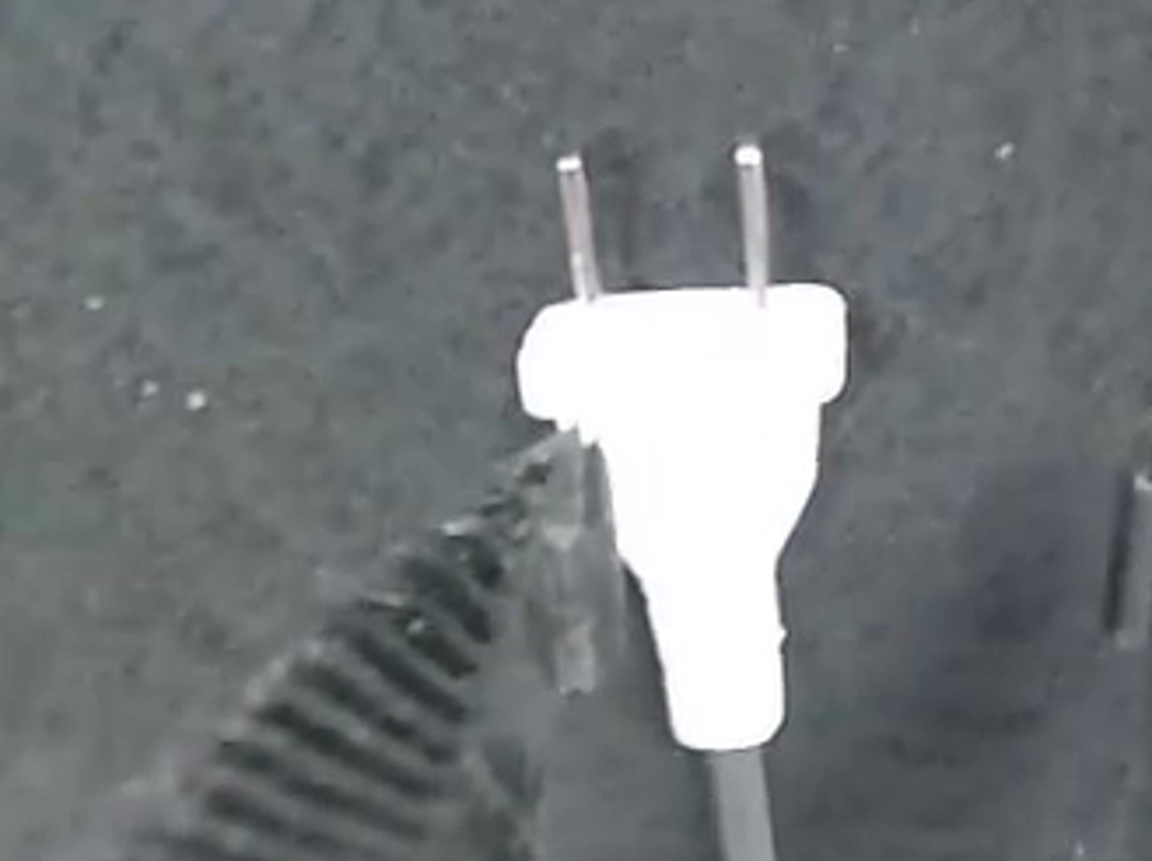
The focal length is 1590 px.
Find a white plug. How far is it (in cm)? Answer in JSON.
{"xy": [695, 390], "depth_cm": 11.7}
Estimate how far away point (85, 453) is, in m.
0.12
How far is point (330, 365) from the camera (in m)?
0.12
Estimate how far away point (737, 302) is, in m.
0.12
